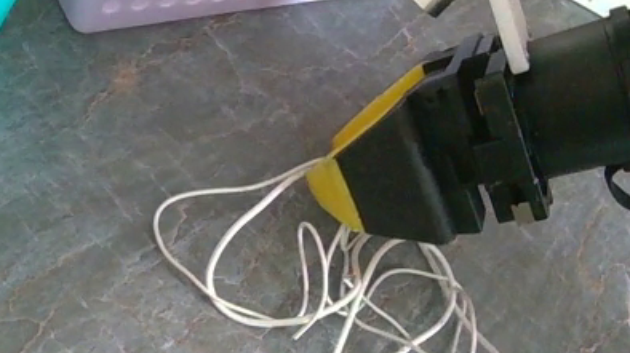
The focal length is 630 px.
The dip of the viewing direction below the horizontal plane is 49°.
